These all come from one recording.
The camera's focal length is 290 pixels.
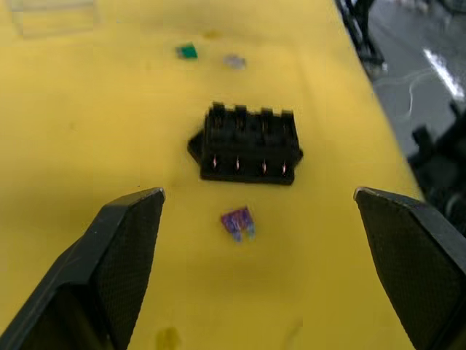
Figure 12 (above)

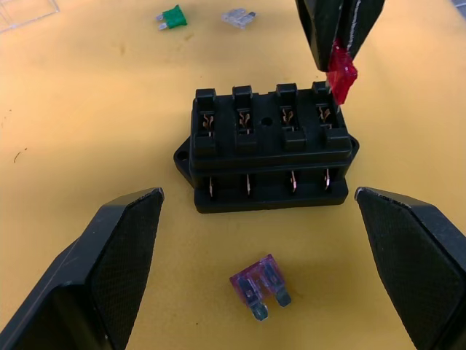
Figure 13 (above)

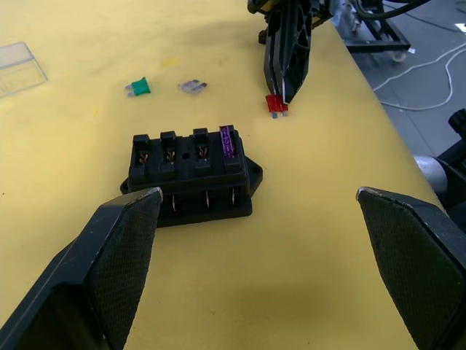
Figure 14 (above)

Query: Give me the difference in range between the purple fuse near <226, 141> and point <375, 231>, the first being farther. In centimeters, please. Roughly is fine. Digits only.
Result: 6
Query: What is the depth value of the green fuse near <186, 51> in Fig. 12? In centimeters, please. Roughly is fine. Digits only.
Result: 27
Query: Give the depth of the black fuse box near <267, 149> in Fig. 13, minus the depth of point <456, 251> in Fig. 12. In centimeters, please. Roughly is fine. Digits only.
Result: 5
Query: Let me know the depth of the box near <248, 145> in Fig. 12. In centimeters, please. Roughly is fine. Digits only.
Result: 19
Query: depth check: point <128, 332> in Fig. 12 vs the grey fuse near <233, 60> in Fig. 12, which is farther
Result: grey fuse near <233, 60> in Fig. 12
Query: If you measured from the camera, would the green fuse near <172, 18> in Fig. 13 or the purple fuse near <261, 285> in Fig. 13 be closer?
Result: purple fuse
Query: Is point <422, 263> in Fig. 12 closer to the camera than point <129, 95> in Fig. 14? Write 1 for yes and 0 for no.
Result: 1
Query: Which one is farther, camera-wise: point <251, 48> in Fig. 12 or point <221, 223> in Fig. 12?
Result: point <251, 48> in Fig. 12
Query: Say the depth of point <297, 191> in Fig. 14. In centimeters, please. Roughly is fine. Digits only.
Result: 17
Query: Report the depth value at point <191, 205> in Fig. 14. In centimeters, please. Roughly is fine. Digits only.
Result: 15
